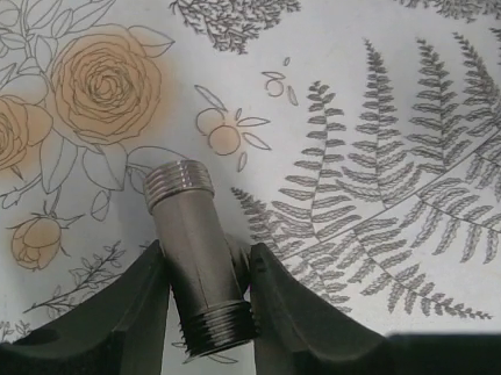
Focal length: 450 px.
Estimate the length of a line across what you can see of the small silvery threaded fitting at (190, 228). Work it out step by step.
True span ≈ 6.1 cm
Opposite edges: (173, 163), (224, 350)
Apparent span = sqrt((224 - 173)^2 + (350 - 163)^2) = 194 px
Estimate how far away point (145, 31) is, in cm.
15.2
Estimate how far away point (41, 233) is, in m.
0.152
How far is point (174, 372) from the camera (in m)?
0.153
